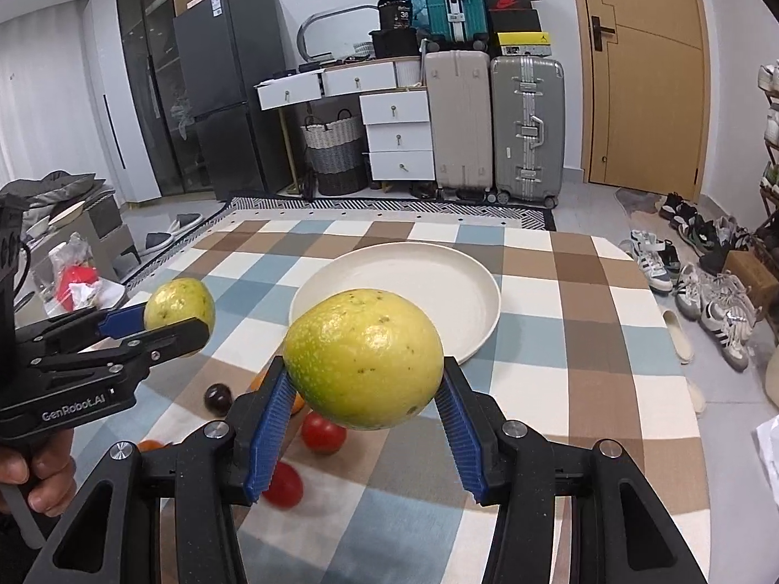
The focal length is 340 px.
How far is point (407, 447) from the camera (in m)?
0.212
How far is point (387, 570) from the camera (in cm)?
14.1
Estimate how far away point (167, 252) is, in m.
1.672
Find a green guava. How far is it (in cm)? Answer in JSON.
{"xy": [364, 357], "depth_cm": 9.1}
